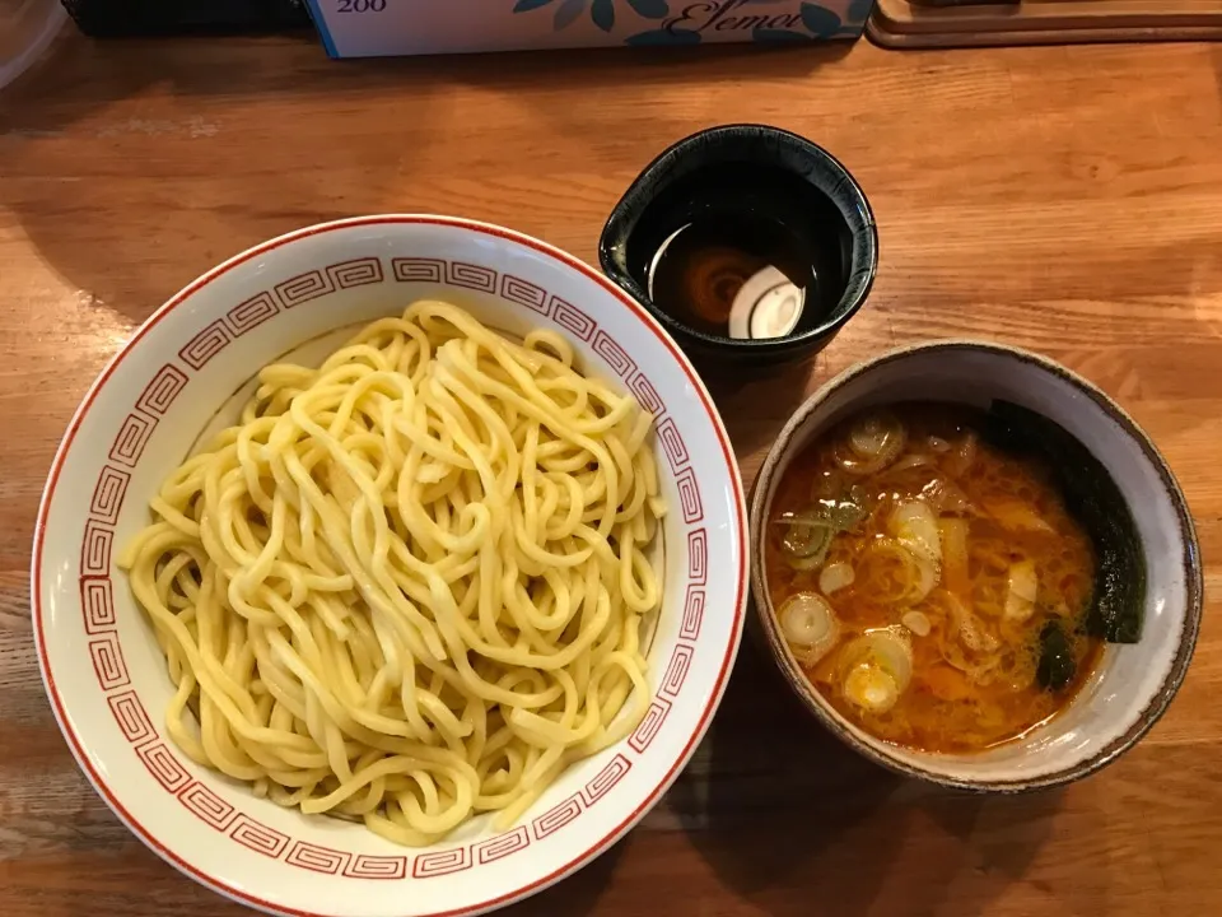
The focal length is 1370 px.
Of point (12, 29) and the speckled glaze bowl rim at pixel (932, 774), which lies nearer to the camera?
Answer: speckled glaze bowl rim at pixel (932, 774)
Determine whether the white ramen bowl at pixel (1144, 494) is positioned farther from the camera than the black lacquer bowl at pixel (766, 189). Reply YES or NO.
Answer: NO
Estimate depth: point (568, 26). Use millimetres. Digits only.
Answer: 579
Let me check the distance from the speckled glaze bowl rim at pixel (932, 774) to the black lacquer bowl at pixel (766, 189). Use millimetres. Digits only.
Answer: 228
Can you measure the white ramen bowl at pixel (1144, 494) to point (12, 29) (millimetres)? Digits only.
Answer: 476
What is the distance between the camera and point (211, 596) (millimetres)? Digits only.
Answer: 465
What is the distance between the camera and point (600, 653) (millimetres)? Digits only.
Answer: 471
